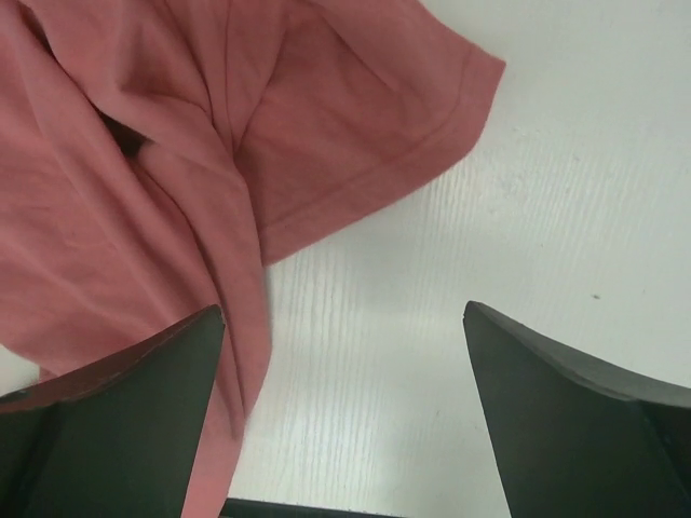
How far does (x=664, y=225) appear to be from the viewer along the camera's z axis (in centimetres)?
23.4

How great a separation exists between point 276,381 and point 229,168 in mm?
136

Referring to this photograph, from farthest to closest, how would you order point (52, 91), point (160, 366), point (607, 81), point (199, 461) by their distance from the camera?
1. point (199, 461)
2. point (607, 81)
3. point (52, 91)
4. point (160, 366)

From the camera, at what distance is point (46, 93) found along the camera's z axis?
0.601 feet

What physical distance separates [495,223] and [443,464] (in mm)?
166

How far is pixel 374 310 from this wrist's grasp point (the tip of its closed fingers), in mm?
103

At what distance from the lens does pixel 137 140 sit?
21.2cm

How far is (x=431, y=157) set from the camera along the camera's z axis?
0.221 m

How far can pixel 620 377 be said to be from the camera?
8.2 cm

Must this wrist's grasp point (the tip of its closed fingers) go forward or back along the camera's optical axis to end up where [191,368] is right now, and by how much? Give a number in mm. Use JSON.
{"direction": "back", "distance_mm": 30}

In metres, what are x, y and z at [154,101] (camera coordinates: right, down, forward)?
(-0.086, -0.073, 0.188)

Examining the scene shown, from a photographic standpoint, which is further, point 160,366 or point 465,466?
point 465,466

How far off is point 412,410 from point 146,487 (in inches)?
8.01

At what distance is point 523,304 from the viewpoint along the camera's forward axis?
0.815 ft

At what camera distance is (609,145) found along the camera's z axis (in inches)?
8.74

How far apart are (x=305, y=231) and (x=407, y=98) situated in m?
0.088

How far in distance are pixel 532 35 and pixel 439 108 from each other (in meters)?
0.057

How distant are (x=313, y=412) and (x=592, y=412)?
0.725ft

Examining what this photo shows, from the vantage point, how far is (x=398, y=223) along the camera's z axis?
0.772 ft

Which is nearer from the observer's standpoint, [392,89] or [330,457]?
[392,89]

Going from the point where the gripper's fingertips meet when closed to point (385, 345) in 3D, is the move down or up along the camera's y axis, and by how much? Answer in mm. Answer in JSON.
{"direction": "down", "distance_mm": 32}

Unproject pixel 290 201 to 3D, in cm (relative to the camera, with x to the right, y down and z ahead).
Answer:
(-3.0, -3.5, 23.0)

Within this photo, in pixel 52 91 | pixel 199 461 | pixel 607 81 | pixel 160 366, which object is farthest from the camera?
pixel 199 461

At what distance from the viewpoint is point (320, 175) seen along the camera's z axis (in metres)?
0.226

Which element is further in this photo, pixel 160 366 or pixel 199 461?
pixel 199 461

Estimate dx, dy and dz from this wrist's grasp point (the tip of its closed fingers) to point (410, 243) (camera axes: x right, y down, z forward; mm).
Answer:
(38, -30, 89)

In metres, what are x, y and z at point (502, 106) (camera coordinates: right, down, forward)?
(0.081, -0.082, 0.217)
